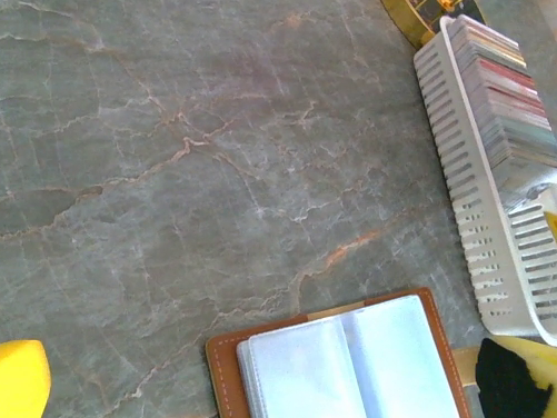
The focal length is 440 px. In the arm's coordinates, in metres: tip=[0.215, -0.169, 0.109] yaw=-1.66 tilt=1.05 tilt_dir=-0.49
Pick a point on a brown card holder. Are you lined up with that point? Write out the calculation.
Brown card holder: pixel (220, 348)
Going straight down, the gripper lands at: (118, 389)
Error right in the image ≈ 0.042 m
Error up in the image ≈ 0.018 m
Image right, in the arm's axes = (cos(yaw), sin(yaw)) = (cos(-1.66), sin(-1.66)) = (-0.089, -0.996)
Image up, in the arm's axes = (-sin(yaw), cos(yaw)) = (0.996, -0.089)
Move = error right × image right + error up × image up = 0.042 × (-0.089, -0.996) + 0.018 × (0.996, -0.089) = (0.014, -0.043) m
New position = tip + move = (0.215, -0.169) + (0.014, -0.043) = (0.229, -0.212) m
Distance to move = √(0.014² + (-0.043)²) = 0.045 m
Lined up (within 0.02 m)? 0.045 ≥ 0.02, so no
